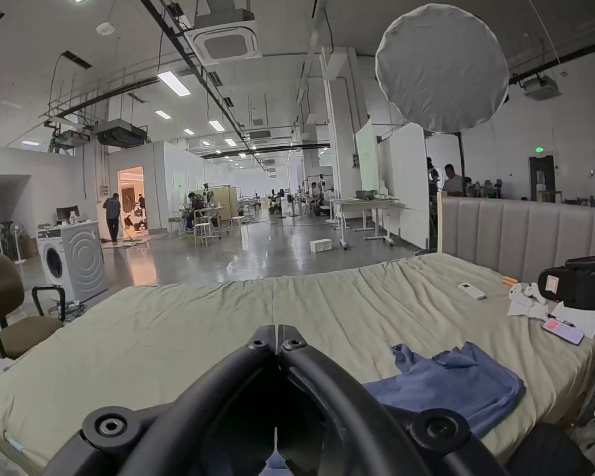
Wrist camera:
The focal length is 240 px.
### Which has the lower depth value, the point at (120,264) or the point at (417,151)?
(1) the point at (120,264) (2) the point at (417,151)
2

### What's the range from the camera to the point at (239,191)?
(1) 22.17 metres (2) 7.74 metres (3) 13.10 metres (4) 37.52 metres
2

### How far is the point at (417,151) to the point at (239,191)?
(1) 19.84 metres (2) 35.87 metres (3) 6.07 metres (4) 10.97 metres
3

### Depth to the point at (435,297), please.
(1) 1.39 metres (2) 0.52 metres (3) 0.85 metres
3

### Find the depth of the point at (106,66).
(1) 13.69 metres (2) 2.13 metres (3) 3.96 metres (4) 7.36 metres
3

### Give me the depth of the point at (132,370).
(1) 0.51 metres (2) 0.35 metres (3) 0.24 metres
1

### What depth would a depth sensor at the camera report for the point at (145,276)?
(1) 2.97 metres (2) 5.57 metres
1

### How far apart are the point at (145,276) and the point at (132,370) in real space, point to point?
(1) 4.21 metres (2) 5.92 metres (3) 3.00 metres (4) 2.13 metres
3

